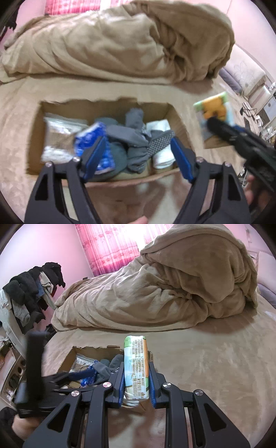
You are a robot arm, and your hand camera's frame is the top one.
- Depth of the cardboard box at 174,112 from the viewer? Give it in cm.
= 19.5
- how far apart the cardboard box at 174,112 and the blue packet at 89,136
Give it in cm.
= 15.4
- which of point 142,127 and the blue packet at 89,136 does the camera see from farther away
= point 142,127
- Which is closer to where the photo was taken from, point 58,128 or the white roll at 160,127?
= point 58,128
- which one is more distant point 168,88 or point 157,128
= point 168,88
